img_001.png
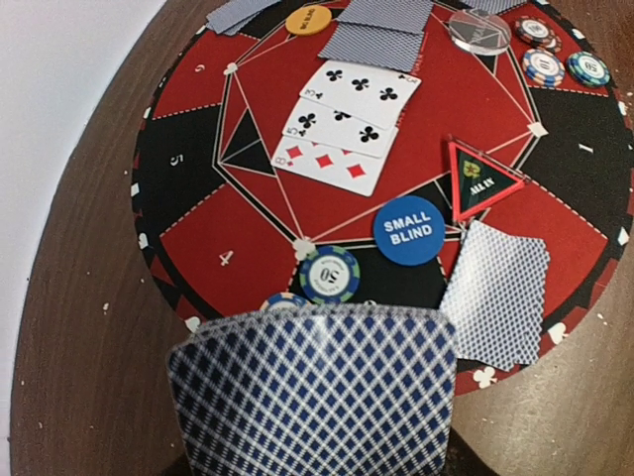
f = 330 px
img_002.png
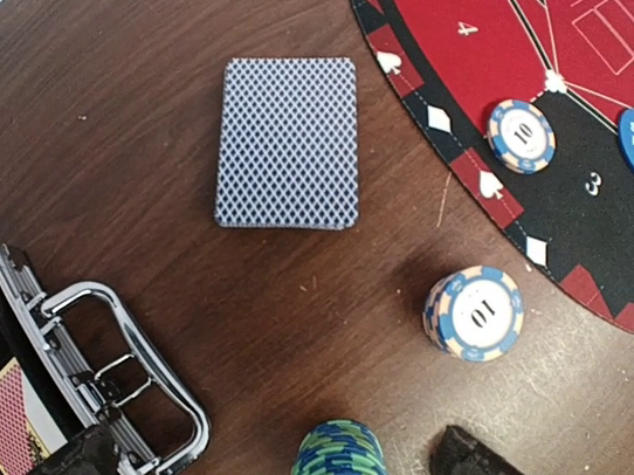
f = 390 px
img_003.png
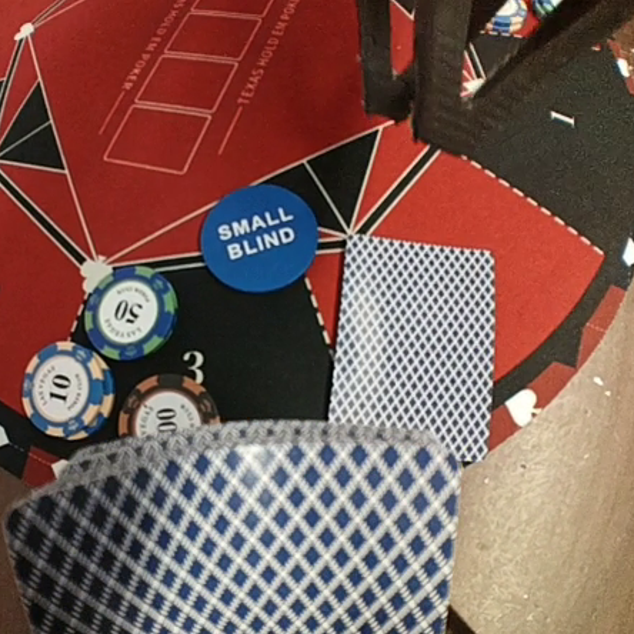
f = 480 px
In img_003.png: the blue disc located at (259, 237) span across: 5 centimetres.
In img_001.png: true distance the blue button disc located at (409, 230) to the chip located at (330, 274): 6 centimetres.
